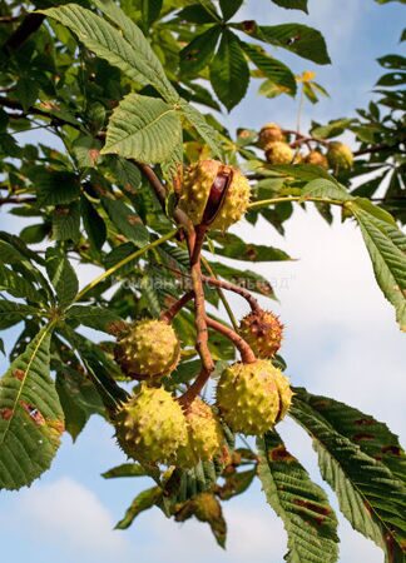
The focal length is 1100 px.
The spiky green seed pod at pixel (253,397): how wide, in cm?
Probably around 5.0 cm.
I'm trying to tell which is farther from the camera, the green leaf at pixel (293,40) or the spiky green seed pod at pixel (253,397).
The green leaf is further.
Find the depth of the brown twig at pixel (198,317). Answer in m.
Estimated at 0.711 m.
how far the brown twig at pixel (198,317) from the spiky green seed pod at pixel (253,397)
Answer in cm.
I'd say 6.5 cm.
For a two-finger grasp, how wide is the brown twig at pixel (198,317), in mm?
I'd estimate 7 mm.
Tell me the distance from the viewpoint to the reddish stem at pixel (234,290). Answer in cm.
The depth is 77.5 cm.
